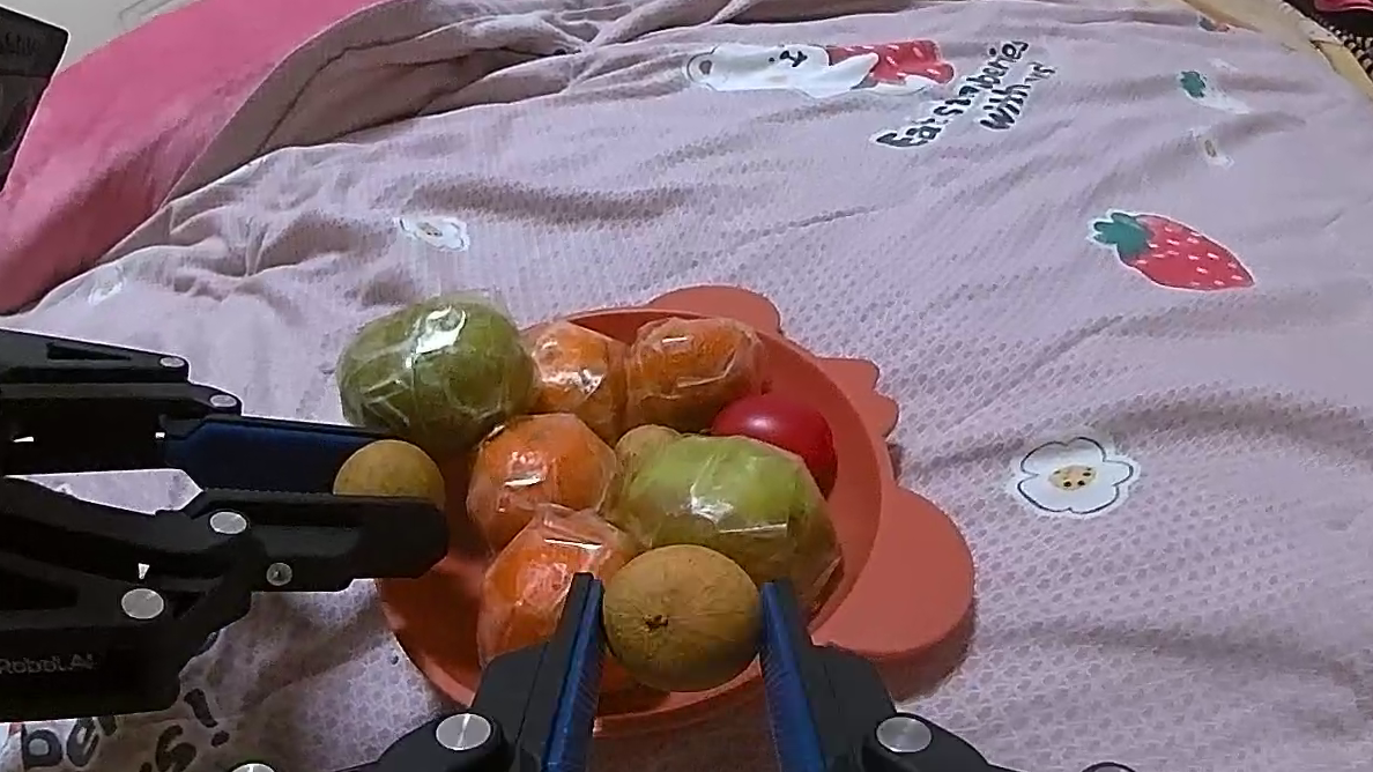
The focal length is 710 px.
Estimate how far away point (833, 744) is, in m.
0.078
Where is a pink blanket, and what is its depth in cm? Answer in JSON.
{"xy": [158, 76], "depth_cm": 38.6}
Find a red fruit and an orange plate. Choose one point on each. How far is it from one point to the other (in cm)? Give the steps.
Red fruit: pixel (794, 427), depth ≈ 18.5 cm
Orange plate: pixel (897, 603), depth ≈ 13.7 cm
Gap across the image ≈ 3.9 cm
Depth gap = 18.5 - 13.7 = 4.8 cm
Distance = √(gap across the image² + depth gap²) = √(3.9² + 4.8²) = 6.2 cm
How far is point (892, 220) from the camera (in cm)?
26.7
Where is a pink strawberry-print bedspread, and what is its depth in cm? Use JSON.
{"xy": [1282, 516], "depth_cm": 14.1}
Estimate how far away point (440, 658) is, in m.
0.146
